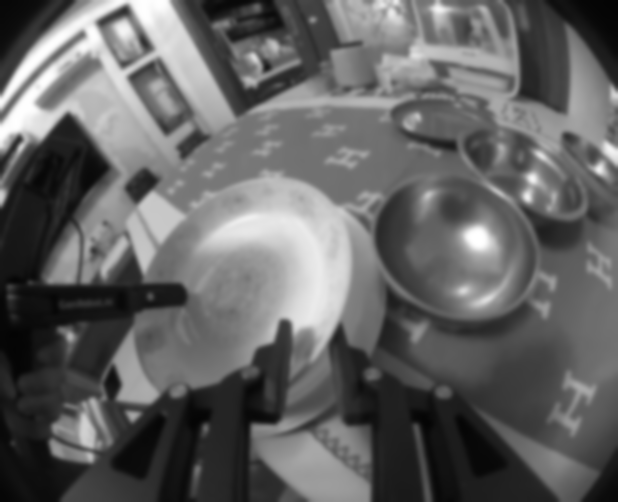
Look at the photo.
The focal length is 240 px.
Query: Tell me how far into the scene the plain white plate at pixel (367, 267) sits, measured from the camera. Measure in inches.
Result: Approximately 6.3 inches.
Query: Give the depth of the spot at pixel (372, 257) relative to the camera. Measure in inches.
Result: It's about 6.4 inches away.
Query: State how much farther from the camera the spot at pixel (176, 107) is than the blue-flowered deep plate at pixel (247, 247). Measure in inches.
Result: Around 41.5 inches, I think.
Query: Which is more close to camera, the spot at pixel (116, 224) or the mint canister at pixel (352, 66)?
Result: It's the mint canister at pixel (352, 66).
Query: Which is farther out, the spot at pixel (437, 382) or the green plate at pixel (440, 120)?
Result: The green plate at pixel (440, 120) is further.
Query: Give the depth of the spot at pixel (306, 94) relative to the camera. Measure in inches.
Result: 21.9 inches, roughly.
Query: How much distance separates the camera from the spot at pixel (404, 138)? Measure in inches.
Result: 10.9 inches, roughly.
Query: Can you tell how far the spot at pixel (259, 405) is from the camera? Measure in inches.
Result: Maybe 2.6 inches.
